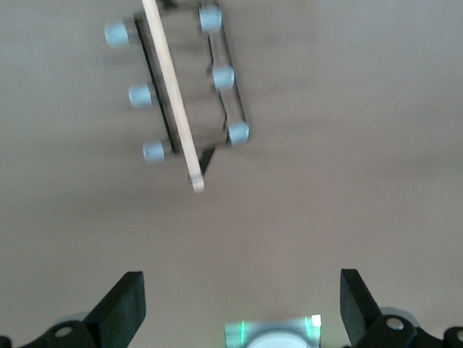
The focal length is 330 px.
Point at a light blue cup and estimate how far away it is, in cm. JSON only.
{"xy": [209, 14], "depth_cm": 38.0}
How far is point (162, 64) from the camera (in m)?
0.364
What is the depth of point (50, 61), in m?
0.523
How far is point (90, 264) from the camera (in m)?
0.617
